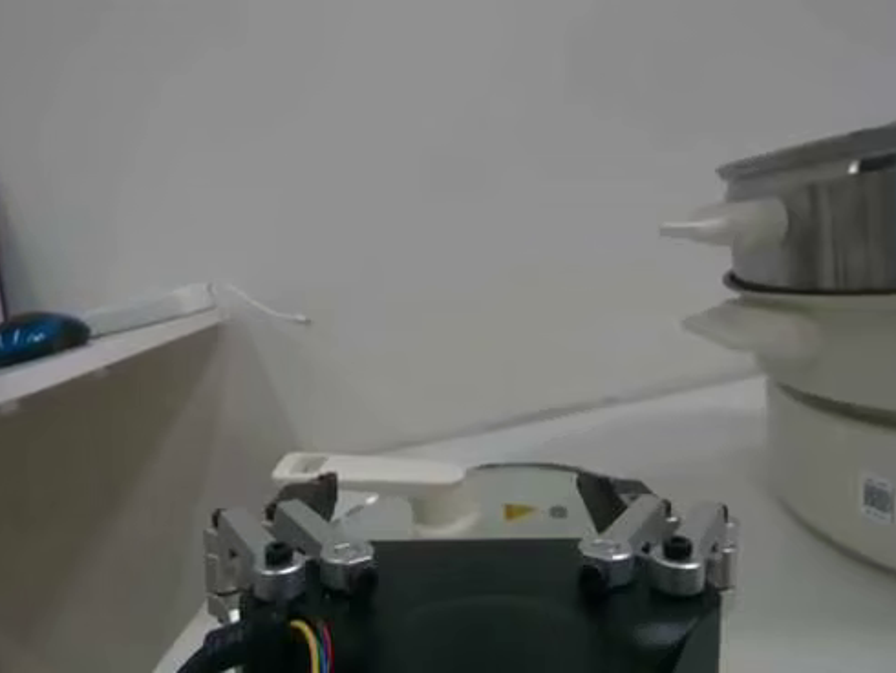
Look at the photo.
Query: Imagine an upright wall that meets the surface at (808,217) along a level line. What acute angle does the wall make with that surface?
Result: 4 deg
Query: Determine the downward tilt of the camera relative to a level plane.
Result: 10 deg
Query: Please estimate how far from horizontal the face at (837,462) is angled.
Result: 87 deg
